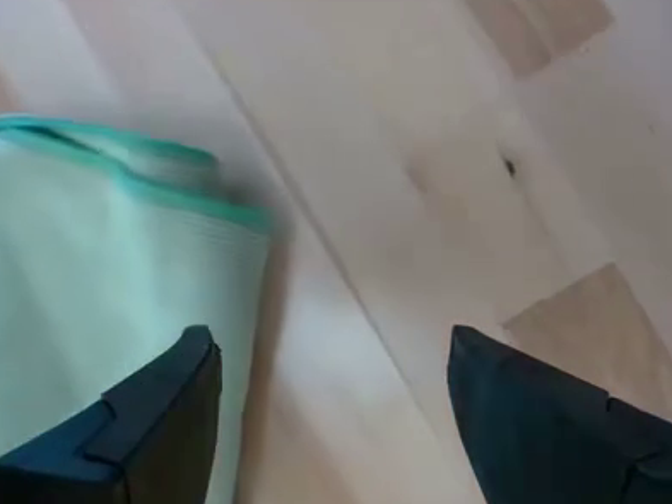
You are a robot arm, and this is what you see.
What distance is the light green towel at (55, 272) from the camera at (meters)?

Maybe 0.208m.

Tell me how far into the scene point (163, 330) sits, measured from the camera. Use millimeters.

It's roughly 195mm from the lens.

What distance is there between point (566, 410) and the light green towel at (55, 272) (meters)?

I get 0.194m.

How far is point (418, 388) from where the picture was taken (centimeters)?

The camera is 22.6cm from point (418, 388).

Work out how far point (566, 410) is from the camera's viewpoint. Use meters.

Around 0.073m.

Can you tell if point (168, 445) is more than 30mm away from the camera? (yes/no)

Yes

